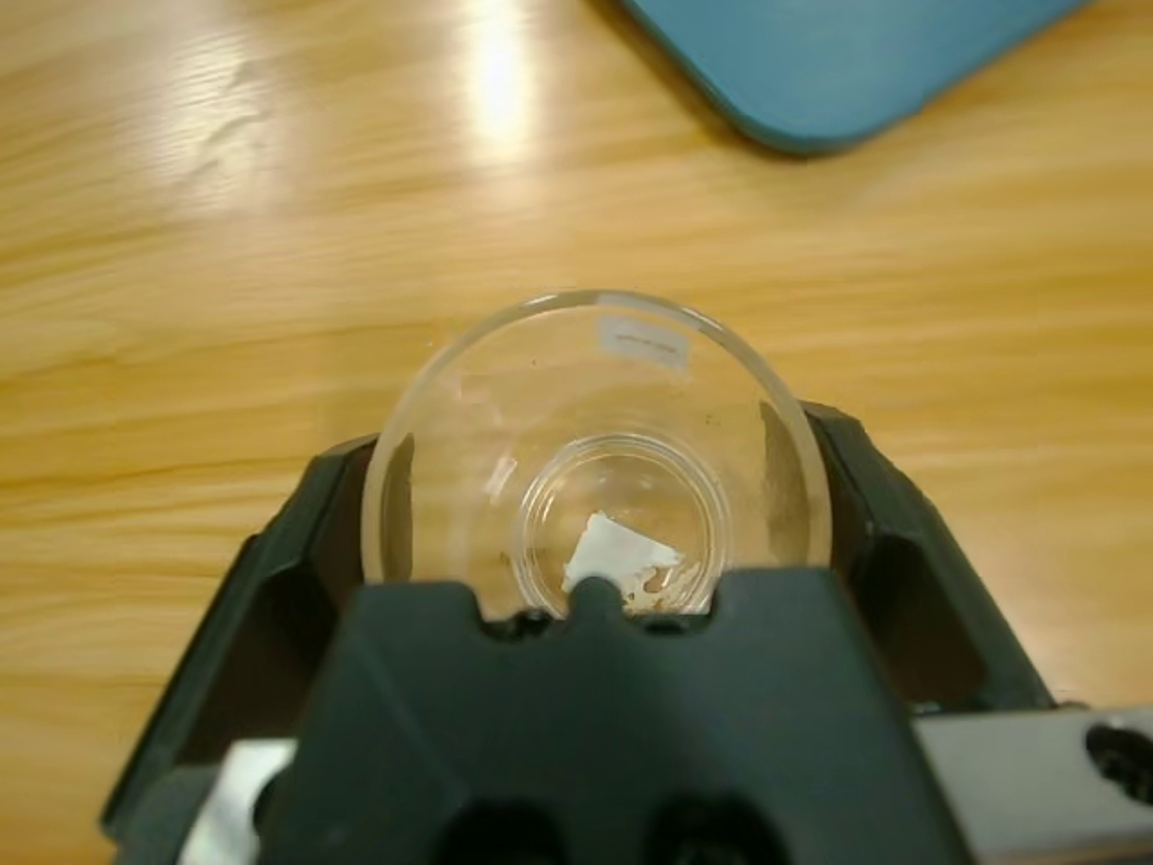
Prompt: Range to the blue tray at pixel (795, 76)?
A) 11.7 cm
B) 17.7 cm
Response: B

